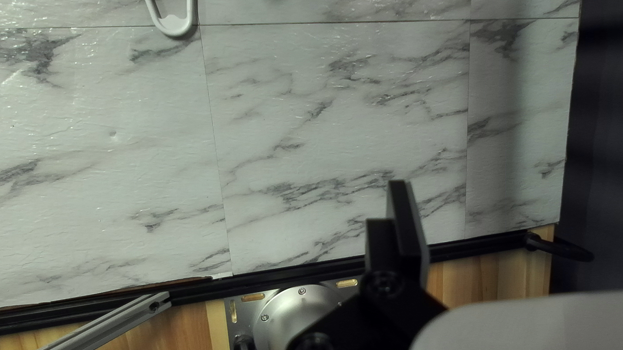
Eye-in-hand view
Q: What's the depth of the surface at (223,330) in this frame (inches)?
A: 22.3
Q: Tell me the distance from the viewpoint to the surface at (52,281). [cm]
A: 50.7
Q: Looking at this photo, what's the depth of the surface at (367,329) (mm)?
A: 96
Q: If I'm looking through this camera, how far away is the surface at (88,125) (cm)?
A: 48.3
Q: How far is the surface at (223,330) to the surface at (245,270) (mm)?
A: 84
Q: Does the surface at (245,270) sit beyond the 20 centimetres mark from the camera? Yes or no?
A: Yes.
